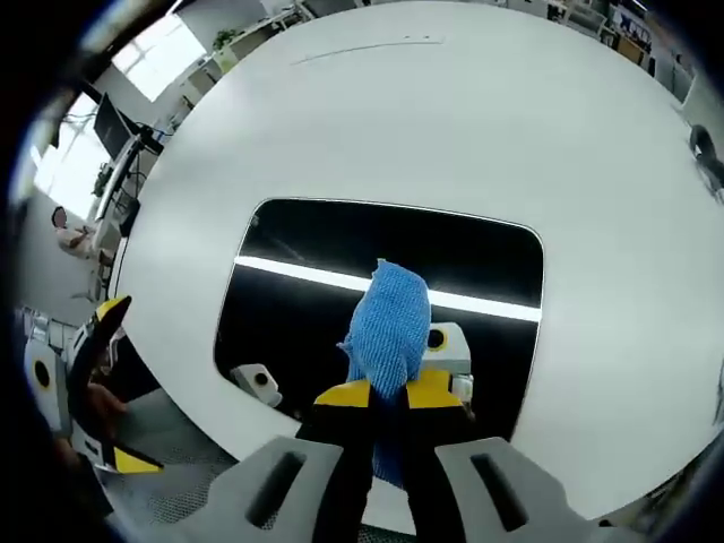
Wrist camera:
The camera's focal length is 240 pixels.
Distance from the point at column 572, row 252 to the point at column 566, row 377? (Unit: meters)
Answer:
0.085 m
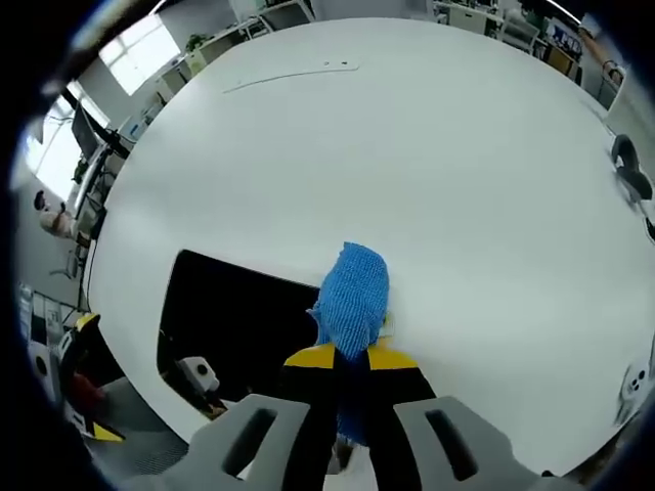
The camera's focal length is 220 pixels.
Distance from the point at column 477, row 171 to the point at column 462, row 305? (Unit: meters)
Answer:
0.134 m
